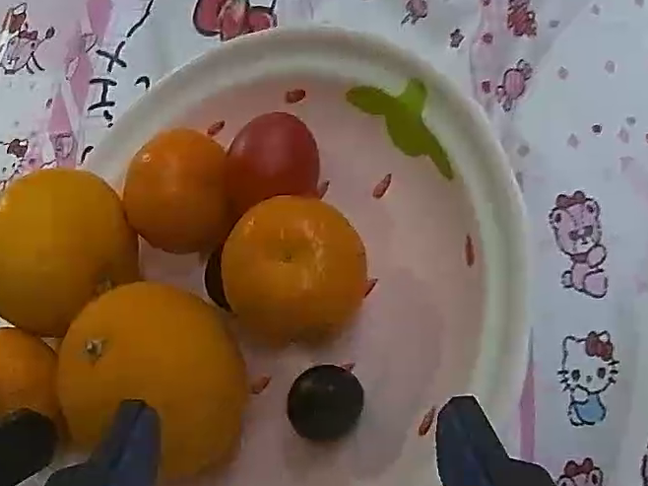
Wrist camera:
| width (the dark grape @ <325, 403>) | 0.02 metres. |
| the dark grape @ <325, 403> depth (from camera) | 0.17 metres. |
| distance from camera to the tomato @ <276, 157> | 0.19 metres. |
